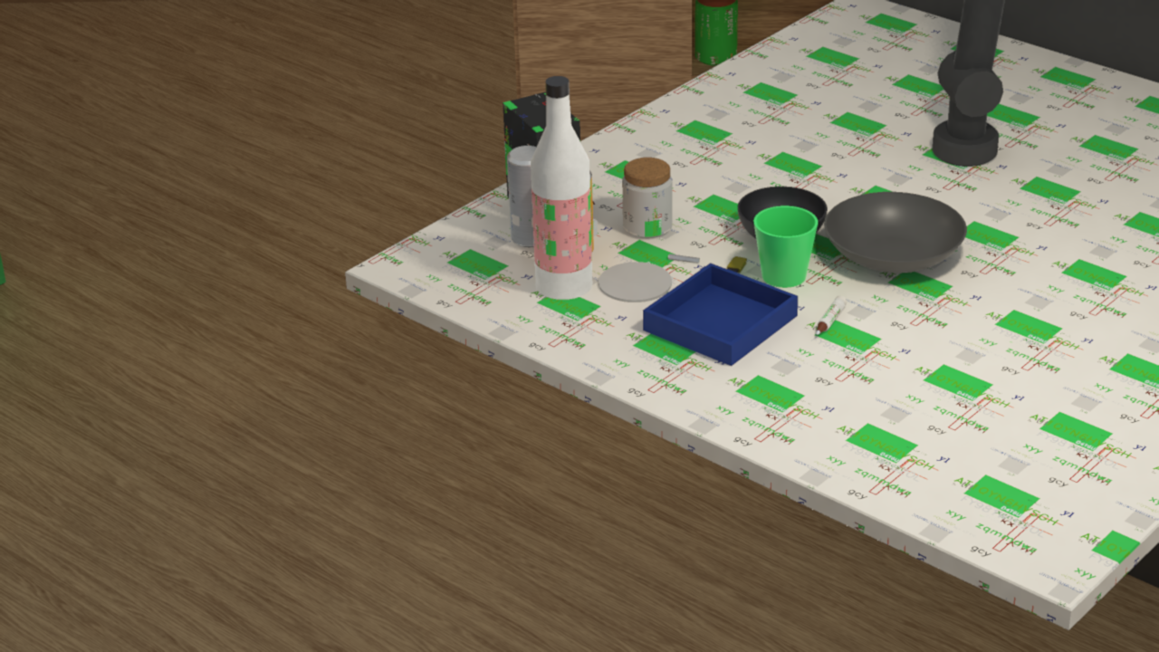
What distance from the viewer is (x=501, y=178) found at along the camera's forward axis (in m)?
5.123

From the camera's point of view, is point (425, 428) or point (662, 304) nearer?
point (662, 304)

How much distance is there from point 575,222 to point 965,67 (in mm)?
664

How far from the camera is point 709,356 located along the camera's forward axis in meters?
2.739

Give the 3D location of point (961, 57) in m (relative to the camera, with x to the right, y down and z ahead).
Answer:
(0.544, -0.382, 3.086)

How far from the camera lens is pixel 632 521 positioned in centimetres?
399.7

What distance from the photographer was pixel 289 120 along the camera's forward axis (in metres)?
5.406

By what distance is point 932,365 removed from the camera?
106.78 inches

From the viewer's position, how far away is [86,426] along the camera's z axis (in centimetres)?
430.1

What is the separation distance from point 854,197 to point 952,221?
13.8 cm

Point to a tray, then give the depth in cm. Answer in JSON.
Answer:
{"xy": [720, 313], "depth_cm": 282.1}

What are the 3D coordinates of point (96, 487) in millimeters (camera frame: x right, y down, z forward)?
(-920, 308, 4126)

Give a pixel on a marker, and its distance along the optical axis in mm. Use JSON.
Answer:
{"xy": [831, 313], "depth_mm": 2792}

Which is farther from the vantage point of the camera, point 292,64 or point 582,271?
point 292,64

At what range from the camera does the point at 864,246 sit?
295.4cm

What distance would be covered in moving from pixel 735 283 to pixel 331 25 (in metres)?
3.239

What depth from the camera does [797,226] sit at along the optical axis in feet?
9.498

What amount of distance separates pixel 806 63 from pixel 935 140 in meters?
0.361

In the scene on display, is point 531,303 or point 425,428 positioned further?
point 425,428
